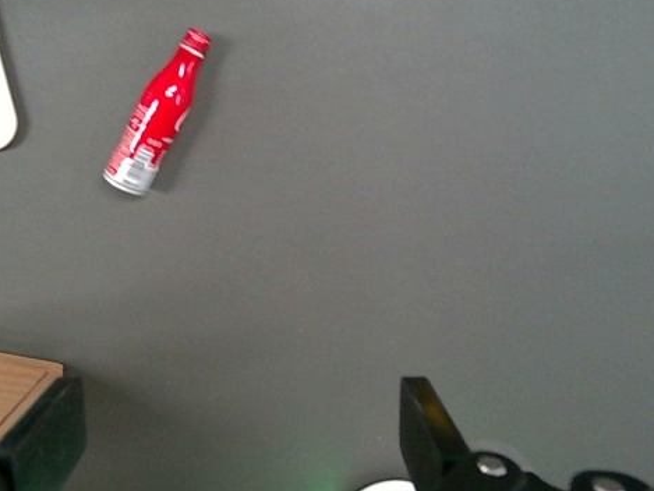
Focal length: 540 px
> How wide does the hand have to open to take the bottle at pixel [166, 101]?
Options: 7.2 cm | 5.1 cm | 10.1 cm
5.1 cm
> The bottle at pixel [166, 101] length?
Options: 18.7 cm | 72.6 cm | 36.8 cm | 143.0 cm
18.7 cm
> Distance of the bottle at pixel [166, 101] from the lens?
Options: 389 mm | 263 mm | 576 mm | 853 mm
576 mm
